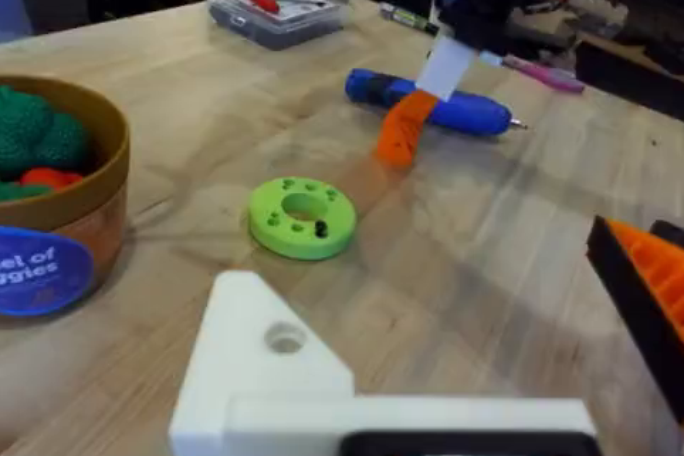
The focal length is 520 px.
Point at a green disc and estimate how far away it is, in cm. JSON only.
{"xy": [302, 218], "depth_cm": 43.8}
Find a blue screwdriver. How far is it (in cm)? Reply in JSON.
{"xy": [470, 112], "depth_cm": 61.7}
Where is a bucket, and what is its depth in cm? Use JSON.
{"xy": [12, 257], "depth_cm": 26.5}
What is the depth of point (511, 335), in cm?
38.6
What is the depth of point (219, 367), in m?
0.102
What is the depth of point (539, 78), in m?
0.855
